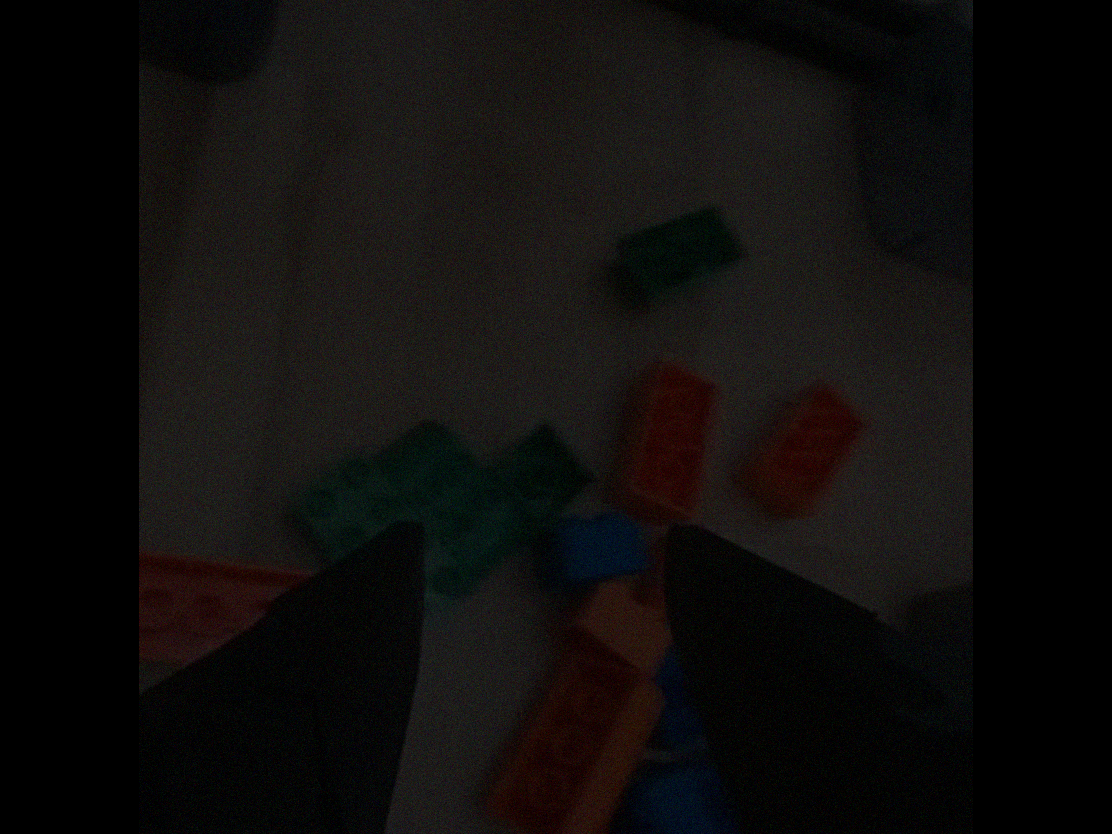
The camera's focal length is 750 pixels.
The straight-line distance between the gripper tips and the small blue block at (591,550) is 168 mm.
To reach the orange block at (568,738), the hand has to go right.
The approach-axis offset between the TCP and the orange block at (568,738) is 108 mm.
